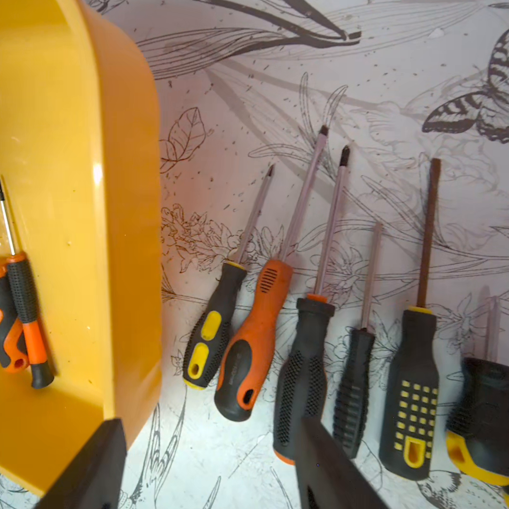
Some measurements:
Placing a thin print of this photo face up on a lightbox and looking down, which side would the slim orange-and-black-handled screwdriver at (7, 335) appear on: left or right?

left

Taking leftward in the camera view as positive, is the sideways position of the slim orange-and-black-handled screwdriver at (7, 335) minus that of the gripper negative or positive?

positive

